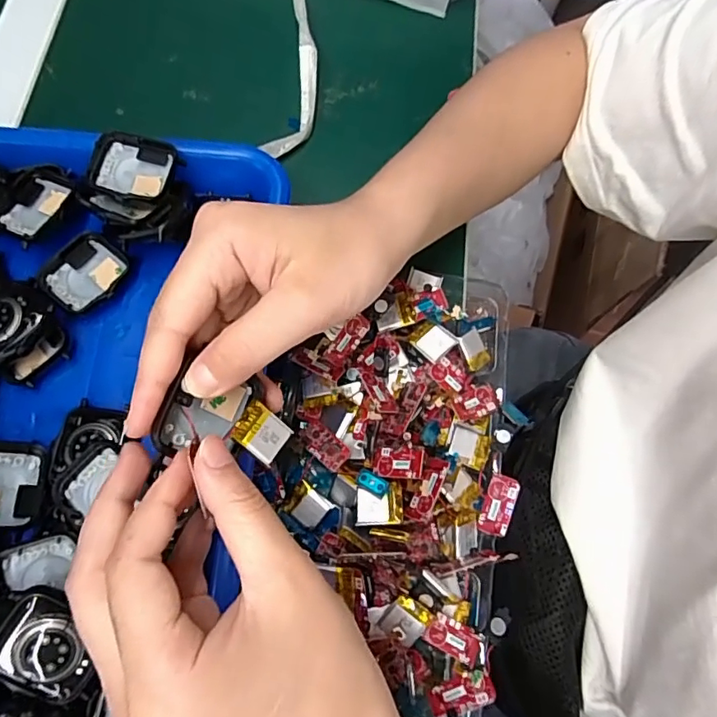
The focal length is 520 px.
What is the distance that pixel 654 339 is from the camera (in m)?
0.283

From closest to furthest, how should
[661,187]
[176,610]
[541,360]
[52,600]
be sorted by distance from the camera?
[176,610]
[52,600]
[661,187]
[541,360]

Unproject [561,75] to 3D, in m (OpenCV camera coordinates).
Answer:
(0.113, -0.158, 0.291)

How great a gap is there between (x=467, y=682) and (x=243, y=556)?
13.6 centimetres

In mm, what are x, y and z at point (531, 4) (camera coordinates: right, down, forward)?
(273, -558, 824)

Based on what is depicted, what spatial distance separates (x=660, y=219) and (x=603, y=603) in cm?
22.8

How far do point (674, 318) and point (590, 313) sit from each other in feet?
1.750

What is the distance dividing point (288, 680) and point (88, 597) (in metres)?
0.068

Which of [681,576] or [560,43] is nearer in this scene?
[681,576]

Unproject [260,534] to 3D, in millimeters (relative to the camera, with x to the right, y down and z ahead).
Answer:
(-33, 58, 174)

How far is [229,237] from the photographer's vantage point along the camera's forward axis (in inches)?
7.39

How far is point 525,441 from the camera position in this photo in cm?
36.4

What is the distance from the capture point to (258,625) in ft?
0.534

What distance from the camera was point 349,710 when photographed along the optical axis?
6.70 inches

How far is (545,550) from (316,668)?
223 millimetres

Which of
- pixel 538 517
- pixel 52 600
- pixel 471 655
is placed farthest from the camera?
pixel 538 517

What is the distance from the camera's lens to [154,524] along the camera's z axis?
6.55 inches

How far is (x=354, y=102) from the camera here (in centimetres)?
35.4

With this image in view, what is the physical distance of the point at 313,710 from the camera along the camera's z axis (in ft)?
0.535

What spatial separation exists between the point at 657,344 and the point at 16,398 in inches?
13.15

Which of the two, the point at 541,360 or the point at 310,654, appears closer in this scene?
the point at 310,654

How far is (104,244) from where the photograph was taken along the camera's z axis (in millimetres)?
288

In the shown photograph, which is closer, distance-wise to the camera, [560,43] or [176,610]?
[176,610]
